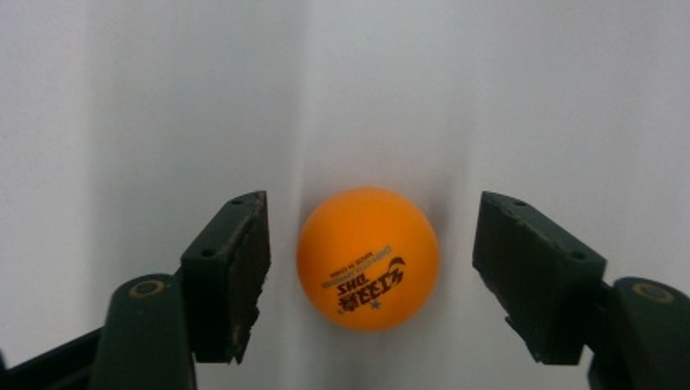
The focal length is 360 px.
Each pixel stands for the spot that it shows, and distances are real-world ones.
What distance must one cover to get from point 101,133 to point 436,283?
0.132 meters

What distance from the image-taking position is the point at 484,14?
11.8 cm

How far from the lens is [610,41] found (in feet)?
0.383

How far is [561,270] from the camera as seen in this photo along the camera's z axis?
0.213 feet

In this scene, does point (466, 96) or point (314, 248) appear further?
point (466, 96)

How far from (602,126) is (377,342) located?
0.106m

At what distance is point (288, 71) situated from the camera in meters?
0.124

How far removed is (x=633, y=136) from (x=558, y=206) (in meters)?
0.033

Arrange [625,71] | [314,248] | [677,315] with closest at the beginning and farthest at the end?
[677,315] → [314,248] → [625,71]

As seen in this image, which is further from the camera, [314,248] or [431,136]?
[431,136]

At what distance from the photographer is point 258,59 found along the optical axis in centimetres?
12.4

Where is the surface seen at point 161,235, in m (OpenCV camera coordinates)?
(-0.068, 0.015, 0.133)

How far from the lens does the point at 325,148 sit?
0.126 metres

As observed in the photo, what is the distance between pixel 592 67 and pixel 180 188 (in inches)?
5.74

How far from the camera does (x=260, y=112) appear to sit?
0.126 meters

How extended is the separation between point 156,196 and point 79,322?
6.0 cm

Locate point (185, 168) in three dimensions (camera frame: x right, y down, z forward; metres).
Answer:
(-0.057, -0.010, 0.130)

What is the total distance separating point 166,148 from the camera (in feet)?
0.424

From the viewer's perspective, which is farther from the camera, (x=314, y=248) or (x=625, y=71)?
(x=625, y=71)

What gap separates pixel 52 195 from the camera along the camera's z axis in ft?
0.439

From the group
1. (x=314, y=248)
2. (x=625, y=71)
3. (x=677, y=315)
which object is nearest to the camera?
(x=677, y=315)

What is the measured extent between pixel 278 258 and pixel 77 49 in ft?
0.340

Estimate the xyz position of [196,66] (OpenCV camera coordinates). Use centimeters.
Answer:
(-5.2, -4.5, 12.6)
